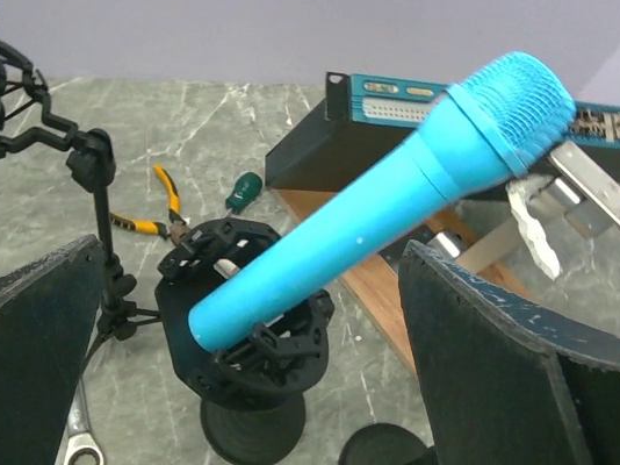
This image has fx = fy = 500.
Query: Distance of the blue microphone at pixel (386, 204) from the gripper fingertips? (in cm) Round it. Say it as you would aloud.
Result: Ten centimetres
